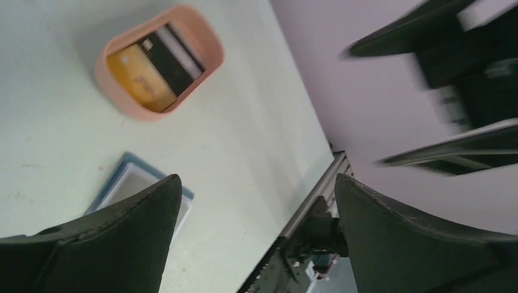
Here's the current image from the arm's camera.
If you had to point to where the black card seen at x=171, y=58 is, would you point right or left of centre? Left.
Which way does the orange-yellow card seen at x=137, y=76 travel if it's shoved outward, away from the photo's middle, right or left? Left.
